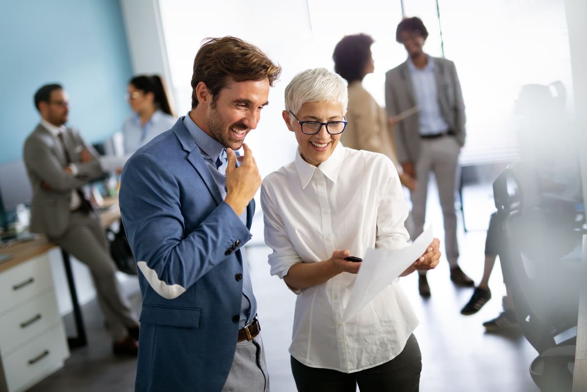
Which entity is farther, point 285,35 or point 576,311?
point 285,35

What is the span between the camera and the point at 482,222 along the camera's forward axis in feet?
15.7

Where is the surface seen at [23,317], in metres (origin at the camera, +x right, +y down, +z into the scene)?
(-1.68, 0.75, 3.43)

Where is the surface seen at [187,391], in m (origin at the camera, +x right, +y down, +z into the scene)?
(-0.27, 0.50, 1.42)

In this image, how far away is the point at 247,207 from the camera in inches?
60.2

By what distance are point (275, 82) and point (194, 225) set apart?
465 millimetres

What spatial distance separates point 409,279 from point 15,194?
3044 mm

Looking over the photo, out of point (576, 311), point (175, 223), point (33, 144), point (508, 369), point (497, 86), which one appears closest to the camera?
point (175, 223)

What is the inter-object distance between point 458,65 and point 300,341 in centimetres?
356

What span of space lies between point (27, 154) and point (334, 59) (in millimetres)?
2112

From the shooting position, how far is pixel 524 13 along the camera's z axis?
4082 mm

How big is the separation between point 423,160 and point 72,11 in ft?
11.2

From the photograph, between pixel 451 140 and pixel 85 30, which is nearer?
pixel 451 140

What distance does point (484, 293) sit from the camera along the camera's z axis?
3.61 meters

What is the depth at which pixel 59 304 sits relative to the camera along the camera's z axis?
4652mm

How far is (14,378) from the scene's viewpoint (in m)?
3.32

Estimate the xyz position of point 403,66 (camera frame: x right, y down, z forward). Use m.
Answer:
(0.82, -0.96, 4.09)

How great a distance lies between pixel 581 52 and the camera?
355cm

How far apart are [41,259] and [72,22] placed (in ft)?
8.05

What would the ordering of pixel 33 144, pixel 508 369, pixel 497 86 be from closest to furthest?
pixel 508 369 → pixel 33 144 → pixel 497 86

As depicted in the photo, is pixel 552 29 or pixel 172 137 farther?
pixel 552 29

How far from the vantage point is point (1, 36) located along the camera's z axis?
168 inches

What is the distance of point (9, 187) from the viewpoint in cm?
405
